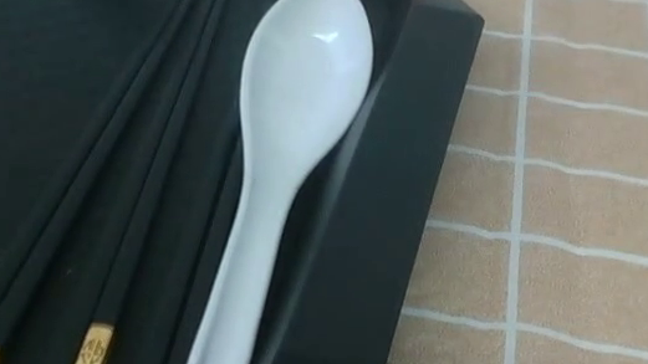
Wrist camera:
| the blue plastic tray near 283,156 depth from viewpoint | no blue plastic tray in view |
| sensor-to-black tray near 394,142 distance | 32 cm |
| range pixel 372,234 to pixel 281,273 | 3 cm |
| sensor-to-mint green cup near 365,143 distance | no mint green cup visible |
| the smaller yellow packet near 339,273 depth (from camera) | not in this picture |
